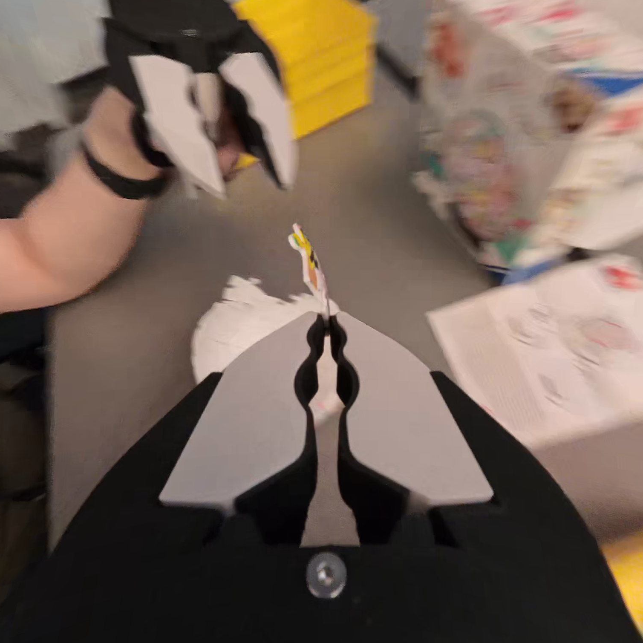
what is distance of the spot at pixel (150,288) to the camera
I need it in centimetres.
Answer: Approx. 44.7 cm.
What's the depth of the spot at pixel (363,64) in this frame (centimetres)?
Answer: Approx. 47.8 cm.
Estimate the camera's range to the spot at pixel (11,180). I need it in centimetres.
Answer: Approx. 178.8 cm.
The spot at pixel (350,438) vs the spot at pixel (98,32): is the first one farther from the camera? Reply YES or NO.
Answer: NO.
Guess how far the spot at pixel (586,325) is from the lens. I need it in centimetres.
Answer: Approx. 31.9 cm.
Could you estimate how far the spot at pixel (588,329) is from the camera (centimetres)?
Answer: Approx. 31.7 cm.
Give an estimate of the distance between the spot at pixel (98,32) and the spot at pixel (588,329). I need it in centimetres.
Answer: Approx. 308.0 cm.
